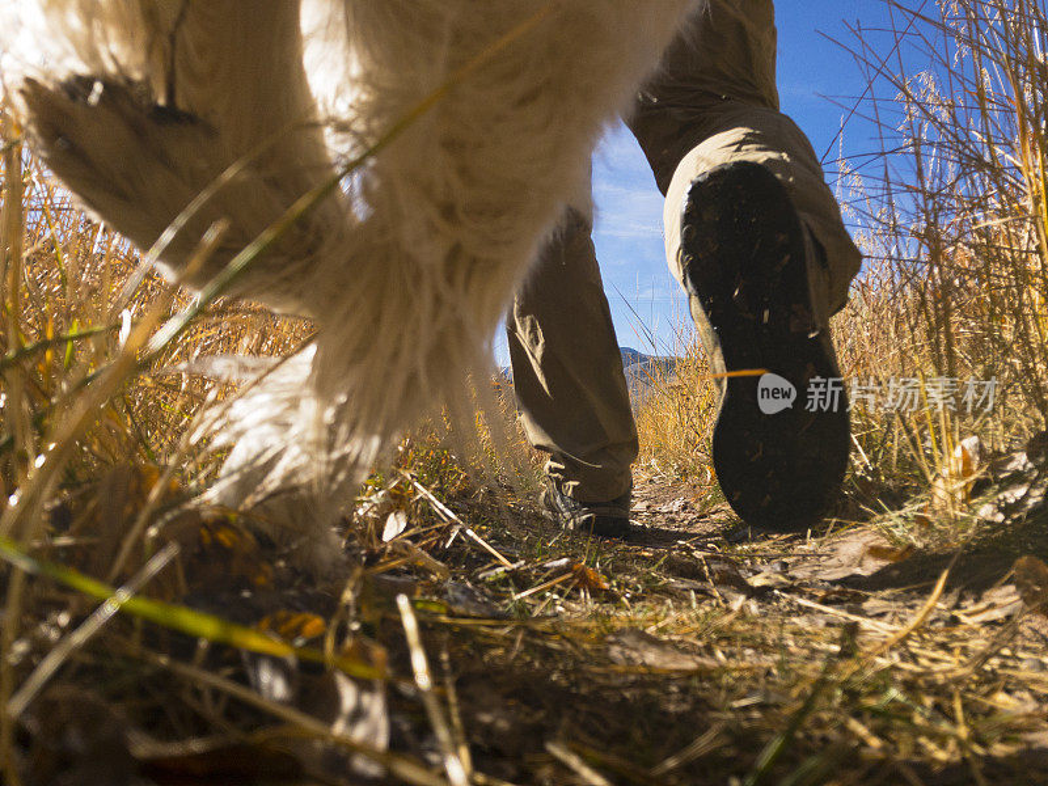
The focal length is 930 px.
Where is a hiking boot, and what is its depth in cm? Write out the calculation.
Location: (769, 338)
Endpoints: (732, 165), (798, 529)
Span in pixels = √((798 - 732)² + (529 - 165)²) = 370 px
True span ≈ 29.2 cm
Distance = focal length · true span / span in pixels = 930 · 29.2 / 370 = 73.4 cm
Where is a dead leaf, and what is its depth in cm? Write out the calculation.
Location: (653, 653)
Endpoints: (605, 641), (717, 666)
Span in pixels = √((717 - 605)² + (666 - 641)²) = 115 px
True span ≈ 6.4 cm
Distance = focal length · true span / span in pixels = 930 · 6.4 / 115 = 51.8 cm
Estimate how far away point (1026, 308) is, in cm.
80.7
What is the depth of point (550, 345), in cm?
94.3
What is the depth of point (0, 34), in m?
0.52
